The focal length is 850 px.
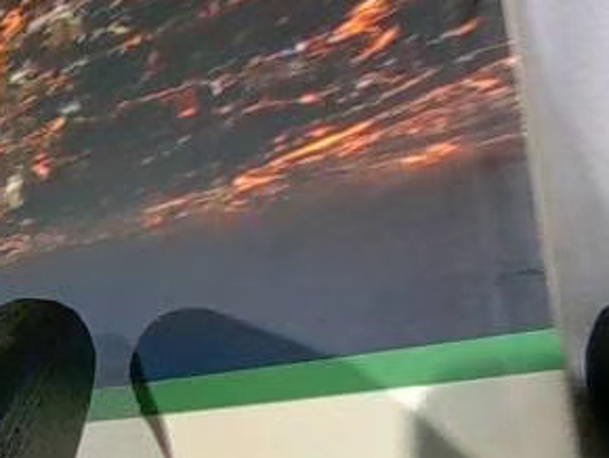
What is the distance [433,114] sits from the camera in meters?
0.104

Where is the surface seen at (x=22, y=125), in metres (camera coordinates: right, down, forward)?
(-0.043, -0.016, 0.130)

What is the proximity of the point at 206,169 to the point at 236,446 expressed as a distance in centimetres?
3.7

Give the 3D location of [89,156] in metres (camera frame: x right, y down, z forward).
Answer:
(-0.031, -0.010, 0.125)

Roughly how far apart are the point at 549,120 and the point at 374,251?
27mm

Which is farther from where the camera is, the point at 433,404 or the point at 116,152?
the point at 116,152

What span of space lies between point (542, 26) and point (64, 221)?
0.072 meters

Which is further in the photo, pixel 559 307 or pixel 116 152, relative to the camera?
pixel 116 152

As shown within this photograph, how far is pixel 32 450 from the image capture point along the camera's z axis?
8.0cm

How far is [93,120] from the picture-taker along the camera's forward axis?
0.410ft

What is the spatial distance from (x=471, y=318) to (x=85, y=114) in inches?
2.53

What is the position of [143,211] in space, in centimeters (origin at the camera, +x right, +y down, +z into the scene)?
(-2.3, -0.2, 11.9)

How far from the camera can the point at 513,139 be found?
0.103 metres

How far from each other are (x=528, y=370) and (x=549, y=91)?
0.116 feet

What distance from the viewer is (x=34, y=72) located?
13.1 centimetres

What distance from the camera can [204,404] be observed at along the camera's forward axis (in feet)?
0.369

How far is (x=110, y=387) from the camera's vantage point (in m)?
0.117

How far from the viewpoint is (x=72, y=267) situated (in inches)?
4.84

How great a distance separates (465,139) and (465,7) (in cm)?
1.6

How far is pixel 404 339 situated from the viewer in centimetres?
10.2
